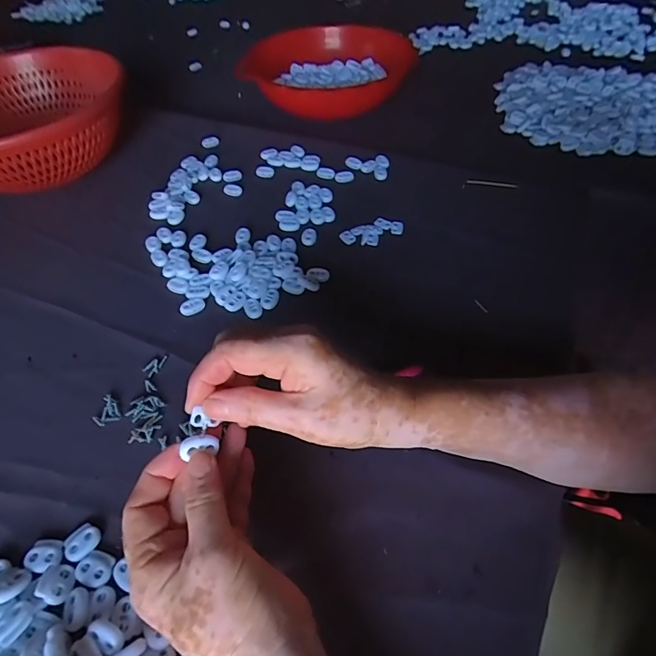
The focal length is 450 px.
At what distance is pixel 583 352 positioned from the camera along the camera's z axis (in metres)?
0.658

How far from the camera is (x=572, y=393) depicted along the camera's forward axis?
28.9cm

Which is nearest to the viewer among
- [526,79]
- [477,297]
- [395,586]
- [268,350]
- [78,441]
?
[268,350]

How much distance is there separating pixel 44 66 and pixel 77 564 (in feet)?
2.052

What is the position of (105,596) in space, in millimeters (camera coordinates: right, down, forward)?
(-131, 158, 267)

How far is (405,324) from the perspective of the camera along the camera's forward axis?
0.420 metres

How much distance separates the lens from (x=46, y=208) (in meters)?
0.530

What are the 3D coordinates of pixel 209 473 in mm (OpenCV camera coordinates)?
(-64, 78, 245)

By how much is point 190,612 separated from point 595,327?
1.964 ft

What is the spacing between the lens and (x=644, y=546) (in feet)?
1.147

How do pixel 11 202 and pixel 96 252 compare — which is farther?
pixel 11 202

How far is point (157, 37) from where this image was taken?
932mm

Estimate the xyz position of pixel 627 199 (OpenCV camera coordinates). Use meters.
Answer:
(0.346, -0.149, 0.525)

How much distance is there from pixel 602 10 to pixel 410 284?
80.3 centimetres

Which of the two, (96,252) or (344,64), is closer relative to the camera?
(96,252)

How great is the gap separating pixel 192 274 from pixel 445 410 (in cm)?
28.4

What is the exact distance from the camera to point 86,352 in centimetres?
39.3

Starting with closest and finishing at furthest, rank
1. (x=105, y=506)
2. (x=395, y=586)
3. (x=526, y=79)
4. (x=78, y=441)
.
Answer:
(x=395, y=586), (x=105, y=506), (x=78, y=441), (x=526, y=79)

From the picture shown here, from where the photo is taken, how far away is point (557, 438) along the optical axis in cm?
27.8

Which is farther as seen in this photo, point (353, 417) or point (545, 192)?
point (545, 192)

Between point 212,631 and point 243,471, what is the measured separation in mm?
90

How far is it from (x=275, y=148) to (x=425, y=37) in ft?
1.695

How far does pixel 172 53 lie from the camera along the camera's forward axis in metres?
0.940
